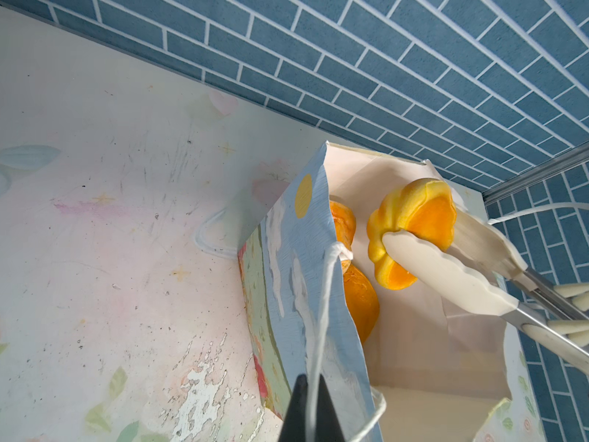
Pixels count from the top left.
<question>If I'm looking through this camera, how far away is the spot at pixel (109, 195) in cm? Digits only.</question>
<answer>35.9</answer>
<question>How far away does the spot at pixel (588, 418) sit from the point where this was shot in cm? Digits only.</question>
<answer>50.3</answer>
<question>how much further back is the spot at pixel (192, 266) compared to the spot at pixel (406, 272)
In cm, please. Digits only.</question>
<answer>17.5</answer>
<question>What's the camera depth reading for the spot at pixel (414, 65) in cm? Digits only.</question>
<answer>45.7</answer>
